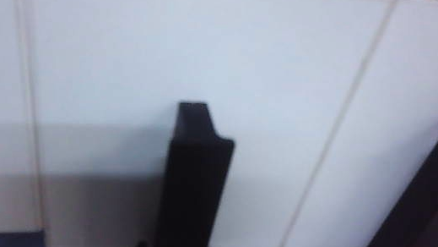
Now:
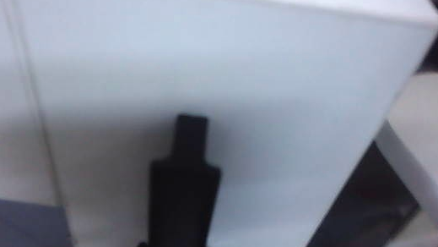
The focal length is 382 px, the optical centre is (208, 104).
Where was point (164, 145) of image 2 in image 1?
moved
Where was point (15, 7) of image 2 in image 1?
moved
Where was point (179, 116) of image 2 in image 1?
moved
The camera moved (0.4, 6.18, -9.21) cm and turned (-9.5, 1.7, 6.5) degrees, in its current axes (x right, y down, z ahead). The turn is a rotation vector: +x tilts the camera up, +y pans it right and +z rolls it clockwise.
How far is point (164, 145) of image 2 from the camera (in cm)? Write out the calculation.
Same point in image 1: it moved, so can't triangulate
Depth by eye ~ 8.4 cm
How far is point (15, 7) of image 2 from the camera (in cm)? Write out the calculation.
Same point in image 1: it moved, so can't triangulate
Depth by eye ~ 6.2 cm
